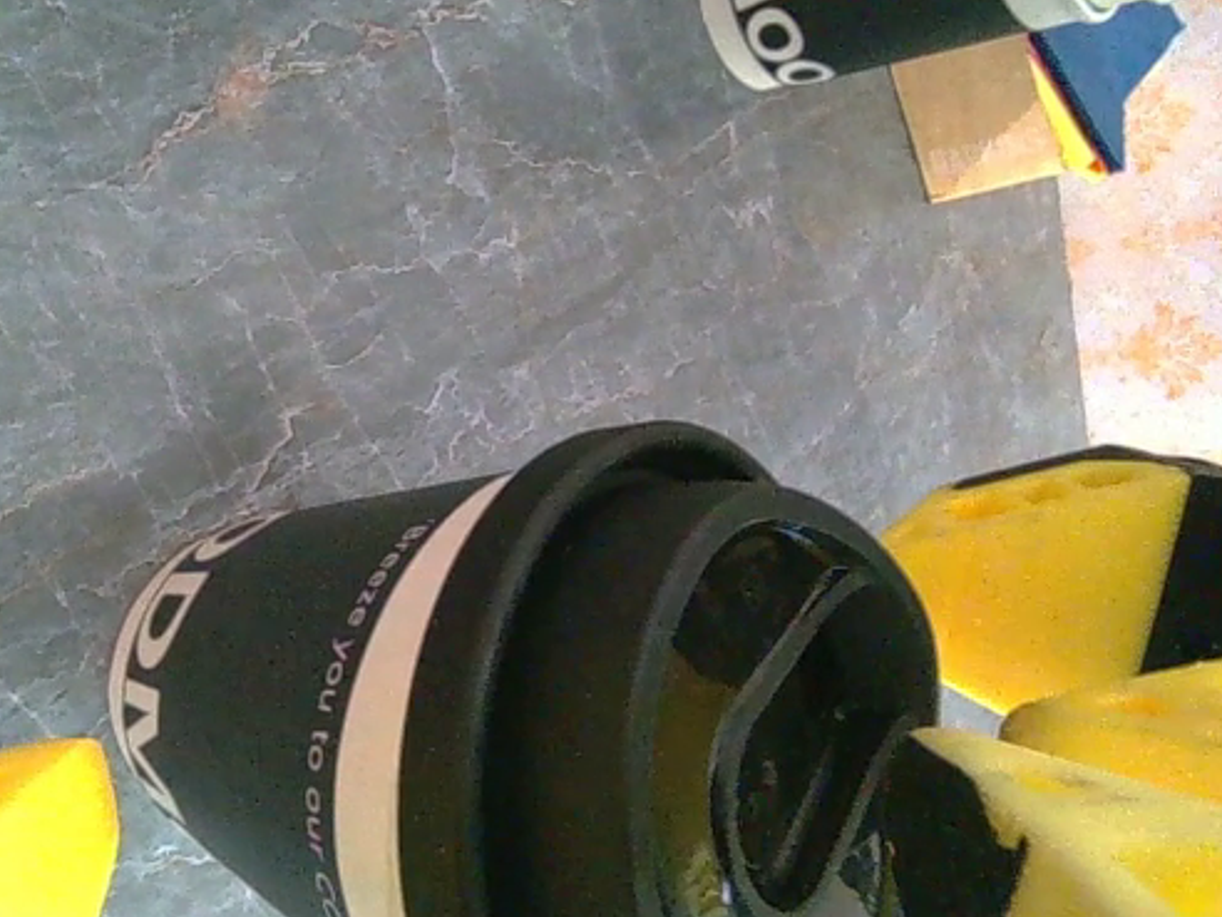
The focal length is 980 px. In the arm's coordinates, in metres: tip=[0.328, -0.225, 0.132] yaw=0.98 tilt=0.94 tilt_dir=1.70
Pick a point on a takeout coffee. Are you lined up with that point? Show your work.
Takeout coffee: at (448, 744)
Where the gripper would land if lowered straight down: (431, 768)
Error right in the image ≈ -0.001 m
Error up in the image ≈ 0.003 m
Image right, in the arm's axes = (cos(yaw), sin(yaw)) = (cos(0.98), sin(0.98)) = (0.557, 0.830)
Image up, in the arm's axes = (-sin(yaw), cos(yaw)) = (-0.830, 0.557)
Move = error right × image right + error up × image up = -0.001 × (0.557, 0.830) + 0.003 × (-0.830, 0.557) = (-0.003, 0.001) m
Goal = tip + move = (0.328, -0.225) + (-0.003, 0.001) = (0.325, -0.224) m
Length of the move = √((-0.003)² + 0.001²) = 0.003 m
Lined up (within 0.02 m)? 0.003 < 0.02, so yes
